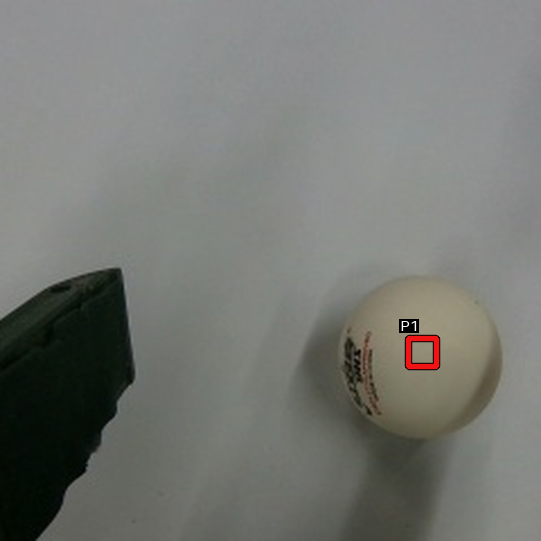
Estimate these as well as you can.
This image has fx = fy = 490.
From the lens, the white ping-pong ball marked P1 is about 0.106 meters away.
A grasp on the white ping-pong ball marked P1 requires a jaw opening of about 0.037 meters.
